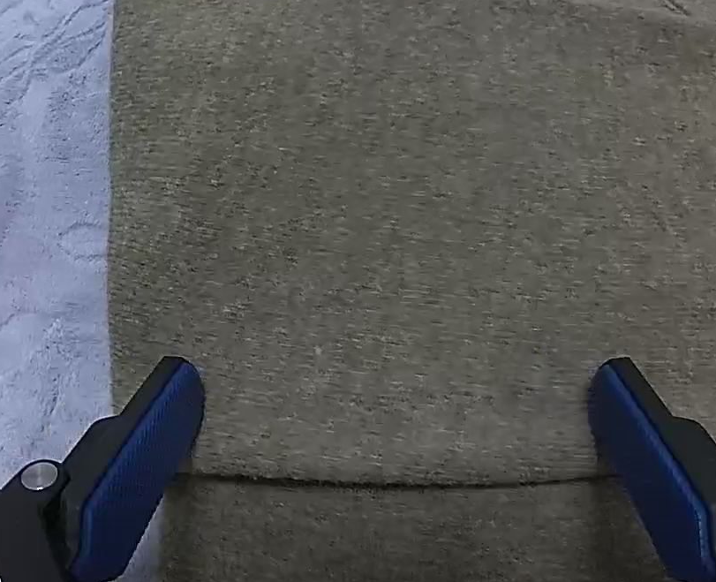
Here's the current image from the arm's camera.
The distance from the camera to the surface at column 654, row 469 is 8 centimetres.
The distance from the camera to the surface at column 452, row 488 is 12 centimetres.
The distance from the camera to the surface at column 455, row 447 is 12 centimetres.
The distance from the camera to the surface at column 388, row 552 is 12 centimetres.
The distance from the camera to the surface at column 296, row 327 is 13 centimetres.
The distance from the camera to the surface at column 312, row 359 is 13 centimetres.
